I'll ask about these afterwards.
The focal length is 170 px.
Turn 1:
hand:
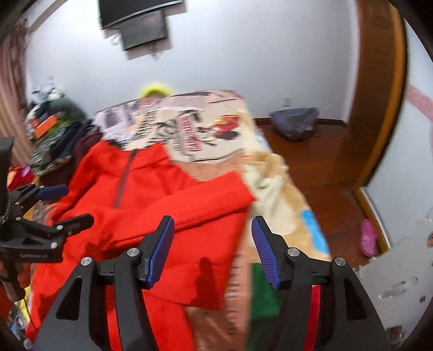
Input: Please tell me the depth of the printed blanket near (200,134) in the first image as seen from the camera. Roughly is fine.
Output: Roughly 55 cm
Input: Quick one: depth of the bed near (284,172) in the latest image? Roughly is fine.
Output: Roughly 37 cm
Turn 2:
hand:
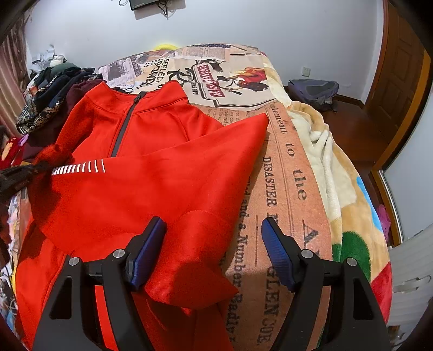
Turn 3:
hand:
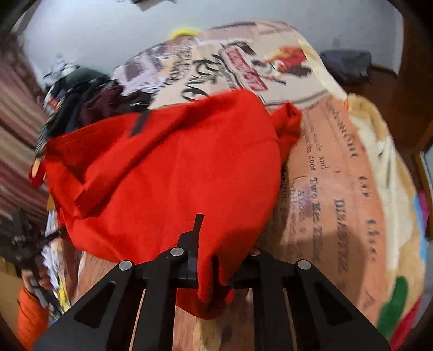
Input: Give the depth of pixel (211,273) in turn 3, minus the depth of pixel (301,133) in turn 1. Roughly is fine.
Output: -116 cm
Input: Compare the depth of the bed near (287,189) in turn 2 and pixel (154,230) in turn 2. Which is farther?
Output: The bed near (287,189) in turn 2
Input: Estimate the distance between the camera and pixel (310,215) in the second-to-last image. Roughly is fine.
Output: Roughly 11 cm
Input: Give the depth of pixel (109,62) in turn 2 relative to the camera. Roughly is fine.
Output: Roughly 104 cm
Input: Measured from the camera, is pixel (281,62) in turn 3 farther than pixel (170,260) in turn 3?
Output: Yep
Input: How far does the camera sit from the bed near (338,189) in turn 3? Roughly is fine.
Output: Roughly 12 cm
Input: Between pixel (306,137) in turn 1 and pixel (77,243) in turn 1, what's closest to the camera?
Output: Pixel (77,243) in turn 1
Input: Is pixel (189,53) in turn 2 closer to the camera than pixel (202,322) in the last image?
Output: Nope
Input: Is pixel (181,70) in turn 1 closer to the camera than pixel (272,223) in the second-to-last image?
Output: Nope
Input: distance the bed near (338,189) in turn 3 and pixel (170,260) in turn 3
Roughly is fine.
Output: Roughly 14 cm
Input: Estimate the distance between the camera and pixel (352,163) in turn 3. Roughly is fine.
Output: Roughly 12 cm
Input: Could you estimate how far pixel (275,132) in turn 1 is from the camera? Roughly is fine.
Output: Roughly 145 cm
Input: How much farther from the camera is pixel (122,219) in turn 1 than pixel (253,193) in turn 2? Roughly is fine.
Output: 16 cm
